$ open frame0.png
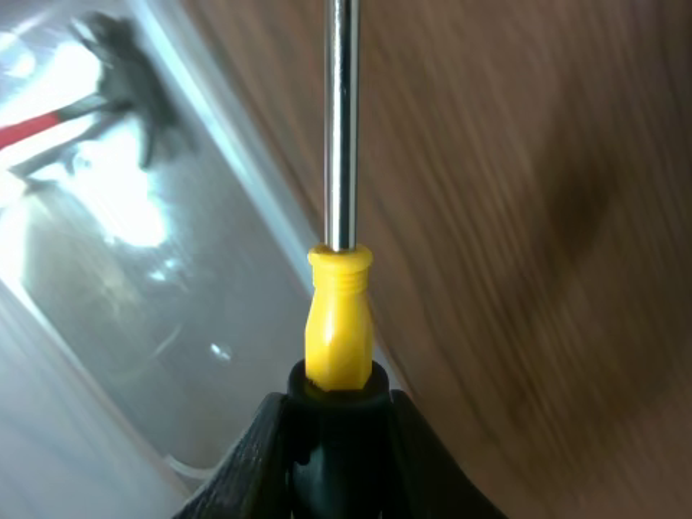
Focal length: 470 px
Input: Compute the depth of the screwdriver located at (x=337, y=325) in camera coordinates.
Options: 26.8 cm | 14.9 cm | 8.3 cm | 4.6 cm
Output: 8.3 cm
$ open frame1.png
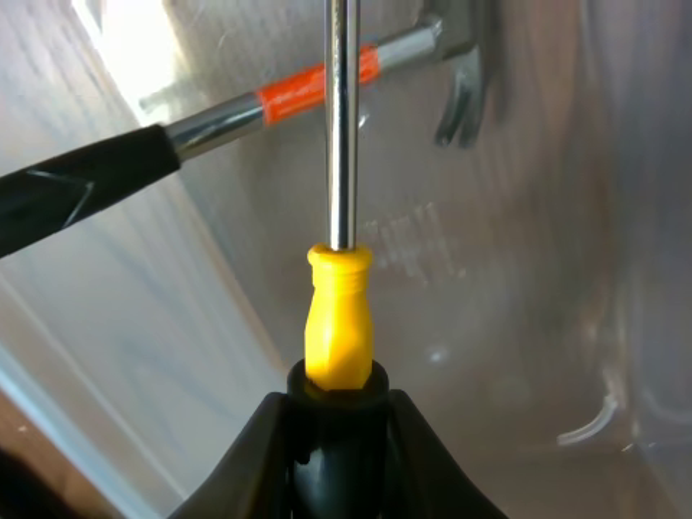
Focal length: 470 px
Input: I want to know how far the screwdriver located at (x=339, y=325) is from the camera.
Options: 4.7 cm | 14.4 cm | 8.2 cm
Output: 8.2 cm
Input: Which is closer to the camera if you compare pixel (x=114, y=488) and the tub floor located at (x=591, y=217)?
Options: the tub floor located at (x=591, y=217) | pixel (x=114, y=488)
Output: the tub floor located at (x=591, y=217)
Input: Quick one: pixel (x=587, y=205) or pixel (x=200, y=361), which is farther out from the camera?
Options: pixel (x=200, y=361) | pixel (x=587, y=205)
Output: pixel (x=200, y=361)
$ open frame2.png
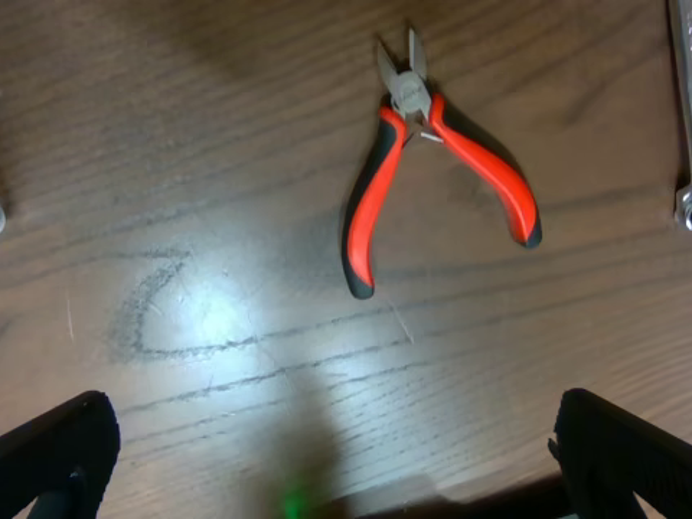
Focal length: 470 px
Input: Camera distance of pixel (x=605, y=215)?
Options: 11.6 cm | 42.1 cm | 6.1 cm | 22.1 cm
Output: 22.1 cm
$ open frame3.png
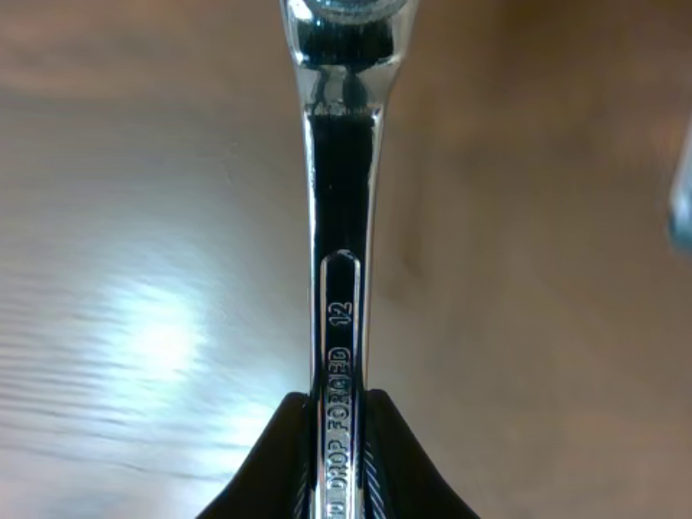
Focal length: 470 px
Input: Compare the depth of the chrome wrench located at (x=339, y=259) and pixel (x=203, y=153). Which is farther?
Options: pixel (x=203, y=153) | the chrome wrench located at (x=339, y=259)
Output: pixel (x=203, y=153)
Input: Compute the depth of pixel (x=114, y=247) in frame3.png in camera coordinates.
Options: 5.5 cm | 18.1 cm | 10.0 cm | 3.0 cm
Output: 18.1 cm
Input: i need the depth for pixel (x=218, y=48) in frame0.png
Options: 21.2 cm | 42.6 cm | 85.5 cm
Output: 21.2 cm
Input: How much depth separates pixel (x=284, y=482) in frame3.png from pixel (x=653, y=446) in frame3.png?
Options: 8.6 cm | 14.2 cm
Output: 14.2 cm
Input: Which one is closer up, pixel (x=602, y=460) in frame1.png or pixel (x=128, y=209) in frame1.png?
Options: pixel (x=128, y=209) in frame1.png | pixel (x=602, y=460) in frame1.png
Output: pixel (x=128, y=209) in frame1.png
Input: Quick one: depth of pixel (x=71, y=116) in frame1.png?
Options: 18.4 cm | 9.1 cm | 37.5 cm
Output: 18.4 cm
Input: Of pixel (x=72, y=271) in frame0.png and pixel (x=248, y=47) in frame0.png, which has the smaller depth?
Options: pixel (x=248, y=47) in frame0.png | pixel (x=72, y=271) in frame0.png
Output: pixel (x=248, y=47) in frame0.png
